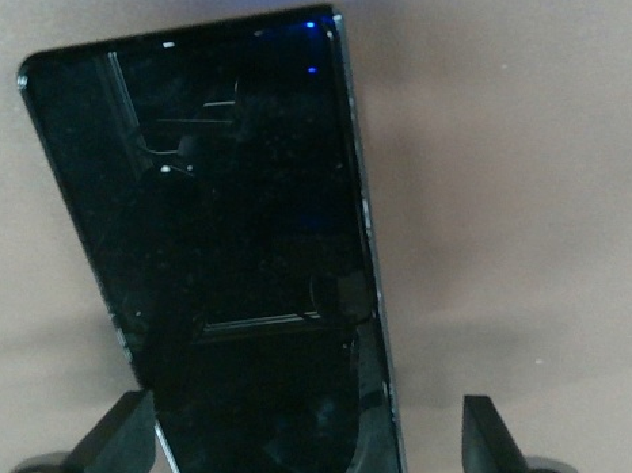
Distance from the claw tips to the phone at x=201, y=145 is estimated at 3.6 in.
